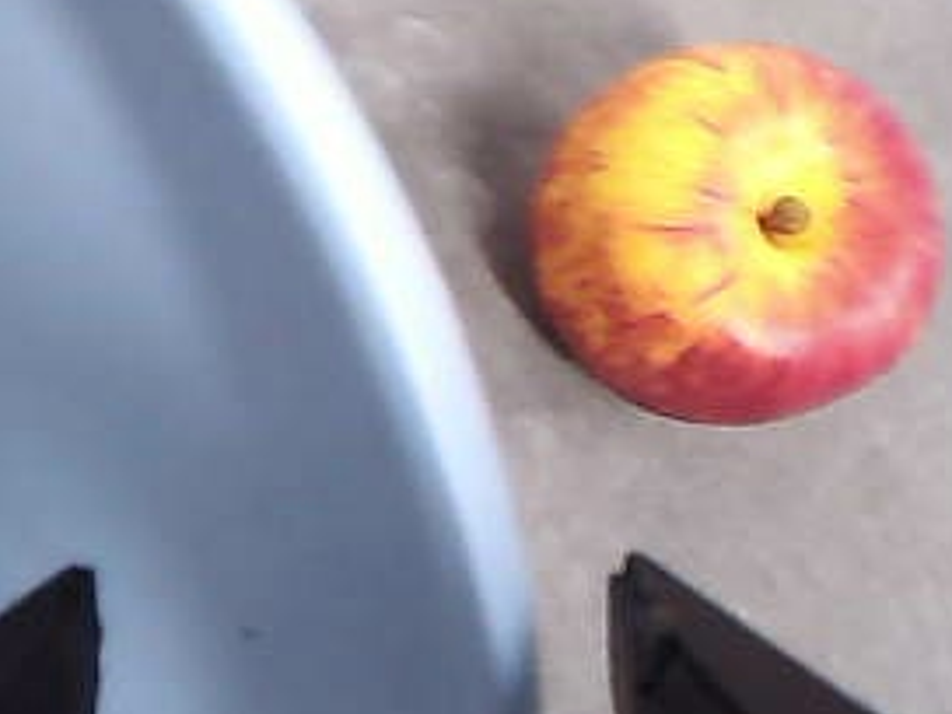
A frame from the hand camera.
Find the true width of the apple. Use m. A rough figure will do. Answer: 0.08 metres
